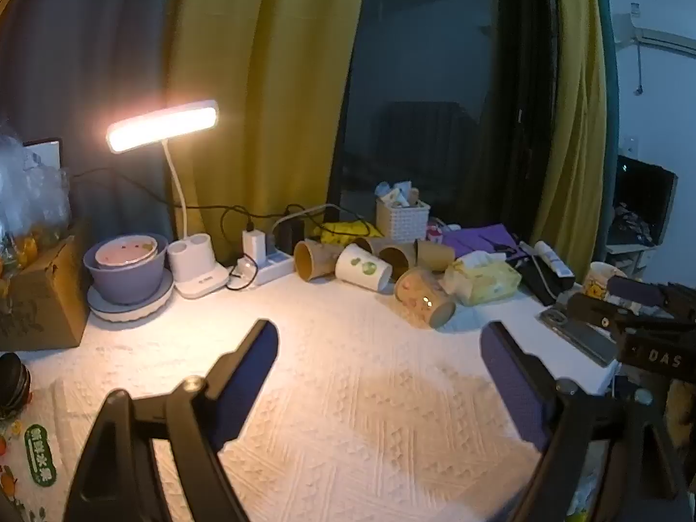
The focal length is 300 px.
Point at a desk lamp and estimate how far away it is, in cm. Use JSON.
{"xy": [197, 271], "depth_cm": 46.0}
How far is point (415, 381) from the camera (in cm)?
33.2
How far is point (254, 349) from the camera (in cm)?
9.7
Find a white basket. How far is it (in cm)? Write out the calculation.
Position in the image: (399, 223)
Edges: (376, 220), (427, 222)
Size in pixels = sqrt((427 - 376)^2 + (222 - 220)^2) = 51 px
Physical size ≈ 11.5 cm
Depth = focal length * physical size / size in pixels = 300 * 11.5 / 51 = 67.6 cm
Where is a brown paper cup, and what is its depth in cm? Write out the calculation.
Position in the image: (418, 289)
Edges: (402, 275), (450, 318)
Size in pixels = sqrt((450 - 402)^2 + (318 - 275)^2) = 64 px
Physical size ≈ 9.9 cm
Depth = focal length * physical size / size in pixels = 300 * 9.9 / 64 = 46.4 cm
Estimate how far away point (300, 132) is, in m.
0.51
